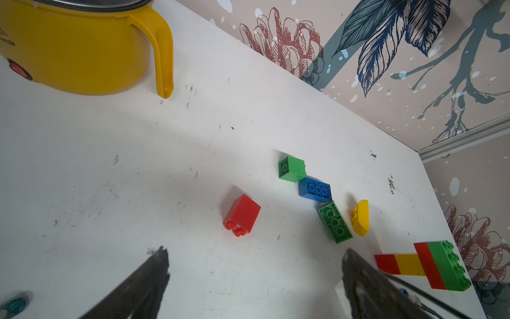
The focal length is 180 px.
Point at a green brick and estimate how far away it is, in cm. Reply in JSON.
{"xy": [328, 212], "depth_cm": 33.2}
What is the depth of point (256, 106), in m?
0.387
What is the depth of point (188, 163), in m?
0.265
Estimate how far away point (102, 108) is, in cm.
23.9
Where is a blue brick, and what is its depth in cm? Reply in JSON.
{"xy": [314, 189], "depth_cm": 33.6}
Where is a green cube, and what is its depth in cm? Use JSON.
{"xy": [291, 166], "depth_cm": 31.7}
